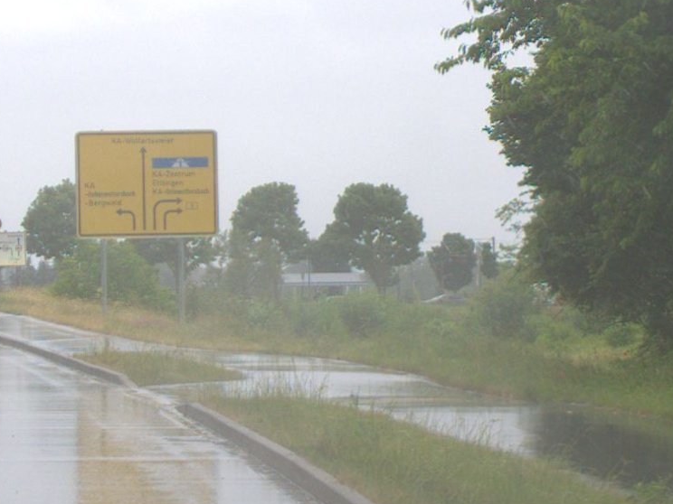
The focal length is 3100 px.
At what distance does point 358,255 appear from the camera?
78.8 metres

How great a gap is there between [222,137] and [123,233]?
11.5 ft

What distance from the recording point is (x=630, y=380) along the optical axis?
3348 centimetres

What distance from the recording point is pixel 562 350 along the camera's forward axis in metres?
41.0

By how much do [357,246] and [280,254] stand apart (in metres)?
1.96

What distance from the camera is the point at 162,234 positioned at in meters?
78.8

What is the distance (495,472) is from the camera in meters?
19.1

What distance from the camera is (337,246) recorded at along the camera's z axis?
259 feet

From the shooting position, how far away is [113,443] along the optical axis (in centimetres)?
7858

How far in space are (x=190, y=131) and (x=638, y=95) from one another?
45.9 meters

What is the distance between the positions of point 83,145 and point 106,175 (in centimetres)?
95

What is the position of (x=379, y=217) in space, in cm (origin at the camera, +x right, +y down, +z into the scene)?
(109, -89, 7882)

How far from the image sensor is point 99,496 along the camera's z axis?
7843 centimetres

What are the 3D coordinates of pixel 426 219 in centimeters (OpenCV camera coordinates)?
(228, -83, 7883)

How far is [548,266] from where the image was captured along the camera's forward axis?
63.2 meters

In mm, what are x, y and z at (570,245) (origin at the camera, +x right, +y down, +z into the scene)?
(4245, -123, 56735)

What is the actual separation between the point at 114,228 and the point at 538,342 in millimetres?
35264
